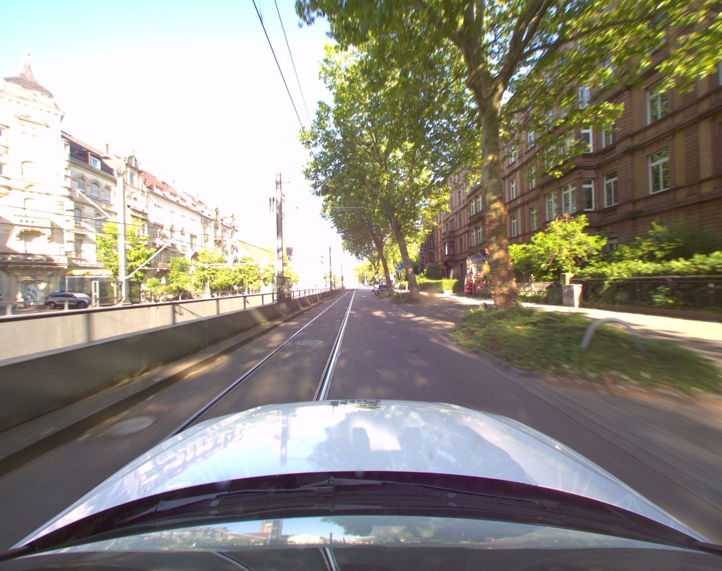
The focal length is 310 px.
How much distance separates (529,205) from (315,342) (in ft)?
92.8

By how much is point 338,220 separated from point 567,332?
120 ft

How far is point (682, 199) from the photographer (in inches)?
626

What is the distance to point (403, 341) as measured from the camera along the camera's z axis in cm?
834

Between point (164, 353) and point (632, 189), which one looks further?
point (632, 189)

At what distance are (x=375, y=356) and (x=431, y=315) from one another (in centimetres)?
855

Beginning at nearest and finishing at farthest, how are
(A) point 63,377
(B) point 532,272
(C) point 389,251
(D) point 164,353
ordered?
1. (A) point 63,377
2. (D) point 164,353
3. (B) point 532,272
4. (C) point 389,251

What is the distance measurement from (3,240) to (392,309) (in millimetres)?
36707

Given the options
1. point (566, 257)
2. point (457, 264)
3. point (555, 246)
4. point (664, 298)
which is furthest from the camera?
point (457, 264)

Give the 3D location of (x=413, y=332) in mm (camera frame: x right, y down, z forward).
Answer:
(1610, 1440, 9758)

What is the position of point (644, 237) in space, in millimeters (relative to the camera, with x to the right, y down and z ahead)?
(13011, -2210, 14813)

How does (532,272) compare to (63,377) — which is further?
(532,272)

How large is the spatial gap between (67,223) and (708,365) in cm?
4411

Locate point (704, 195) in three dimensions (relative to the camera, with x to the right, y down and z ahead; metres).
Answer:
(15.76, -4.10, 14.83)

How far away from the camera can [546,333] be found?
579 centimetres

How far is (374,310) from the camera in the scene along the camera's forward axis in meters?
18.2

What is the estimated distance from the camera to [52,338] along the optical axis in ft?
37.3

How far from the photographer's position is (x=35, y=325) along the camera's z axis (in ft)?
35.4

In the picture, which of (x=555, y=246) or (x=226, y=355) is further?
(x=555, y=246)

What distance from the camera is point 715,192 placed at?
14385 millimetres

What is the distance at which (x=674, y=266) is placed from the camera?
1043 centimetres

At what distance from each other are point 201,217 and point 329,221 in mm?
35396

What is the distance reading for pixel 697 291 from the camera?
9.95m
